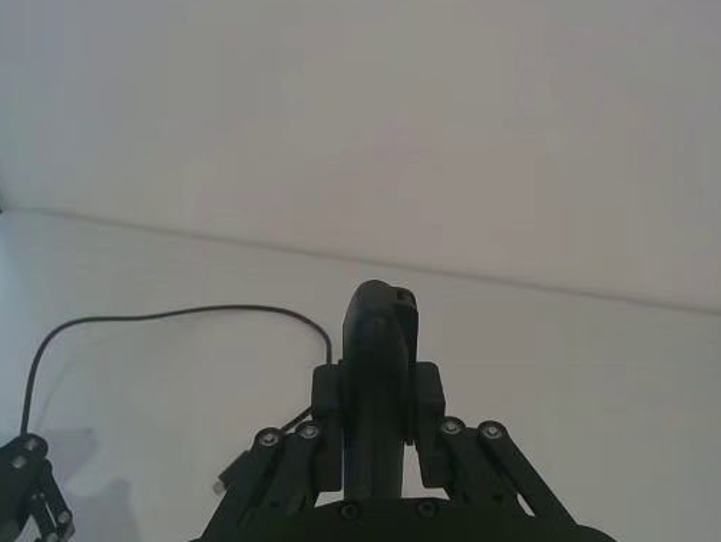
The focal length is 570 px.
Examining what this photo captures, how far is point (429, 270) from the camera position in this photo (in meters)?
0.627

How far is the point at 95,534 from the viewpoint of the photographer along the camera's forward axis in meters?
0.352

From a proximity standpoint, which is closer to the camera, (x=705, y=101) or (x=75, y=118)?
(x=705, y=101)

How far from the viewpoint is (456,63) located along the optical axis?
0.502 m

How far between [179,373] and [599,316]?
38.6 cm

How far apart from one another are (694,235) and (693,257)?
0.074 ft

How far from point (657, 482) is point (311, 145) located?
1.451 ft

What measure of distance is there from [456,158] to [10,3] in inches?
22.34

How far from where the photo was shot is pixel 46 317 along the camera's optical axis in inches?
22.90

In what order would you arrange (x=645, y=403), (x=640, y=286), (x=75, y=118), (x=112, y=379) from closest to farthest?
(x=645, y=403), (x=112, y=379), (x=640, y=286), (x=75, y=118)

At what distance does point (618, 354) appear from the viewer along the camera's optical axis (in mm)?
475

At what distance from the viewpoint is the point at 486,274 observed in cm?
60.6

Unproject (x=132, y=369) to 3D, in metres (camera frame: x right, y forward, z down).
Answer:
(-0.203, 0.496, 0.088)

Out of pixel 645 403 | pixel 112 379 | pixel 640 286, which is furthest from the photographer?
pixel 640 286

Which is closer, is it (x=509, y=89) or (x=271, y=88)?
(x=509, y=89)

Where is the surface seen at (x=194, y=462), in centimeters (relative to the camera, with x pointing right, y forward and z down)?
(-11.8, 39.5, 13.6)

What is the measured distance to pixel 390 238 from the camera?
637mm

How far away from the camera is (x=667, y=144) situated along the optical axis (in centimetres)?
47.3

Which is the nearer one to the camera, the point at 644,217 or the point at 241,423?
the point at 241,423

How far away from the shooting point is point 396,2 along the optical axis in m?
0.493

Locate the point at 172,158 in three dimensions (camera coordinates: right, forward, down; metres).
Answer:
(-0.234, 0.700, -0.140)

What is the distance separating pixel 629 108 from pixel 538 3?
4.51 inches

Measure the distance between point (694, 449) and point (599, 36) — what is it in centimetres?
31.7
